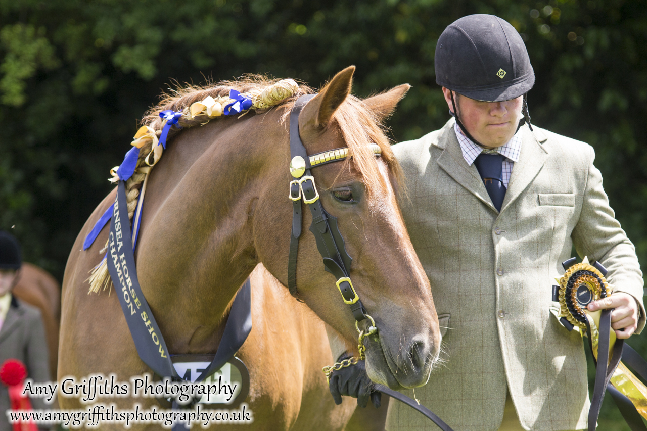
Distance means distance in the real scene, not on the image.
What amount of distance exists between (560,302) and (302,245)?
3.52ft

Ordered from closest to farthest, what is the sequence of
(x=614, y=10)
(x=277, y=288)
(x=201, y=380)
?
1. (x=201, y=380)
2. (x=277, y=288)
3. (x=614, y=10)

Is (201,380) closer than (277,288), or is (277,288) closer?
(201,380)

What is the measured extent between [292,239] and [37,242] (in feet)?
41.3

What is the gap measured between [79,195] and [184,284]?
12.9 metres

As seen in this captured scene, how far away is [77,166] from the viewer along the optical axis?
16469 mm

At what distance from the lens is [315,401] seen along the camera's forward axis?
577 centimetres

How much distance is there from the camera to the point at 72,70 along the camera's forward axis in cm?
1633

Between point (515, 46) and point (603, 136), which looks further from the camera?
point (603, 136)

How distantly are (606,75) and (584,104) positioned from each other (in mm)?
732

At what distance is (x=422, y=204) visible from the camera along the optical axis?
177 inches

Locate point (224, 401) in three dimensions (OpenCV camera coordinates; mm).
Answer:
(-363, 683, 4285)

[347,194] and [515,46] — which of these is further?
[515,46]

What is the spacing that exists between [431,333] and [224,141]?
1.18 meters

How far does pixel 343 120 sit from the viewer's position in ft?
12.5

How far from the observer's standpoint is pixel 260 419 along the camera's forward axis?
4.49m

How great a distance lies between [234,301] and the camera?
14.5 ft

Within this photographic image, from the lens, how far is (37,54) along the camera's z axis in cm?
1444

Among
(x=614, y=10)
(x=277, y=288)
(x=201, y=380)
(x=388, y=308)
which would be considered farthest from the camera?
(x=614, y=10)

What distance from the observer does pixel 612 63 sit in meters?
12.6

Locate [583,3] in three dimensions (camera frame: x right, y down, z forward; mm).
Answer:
(2862, -2335, 12875)

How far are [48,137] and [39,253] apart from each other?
5.68 feet

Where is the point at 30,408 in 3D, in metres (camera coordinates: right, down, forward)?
(-1.60, 1.06, 6.39)
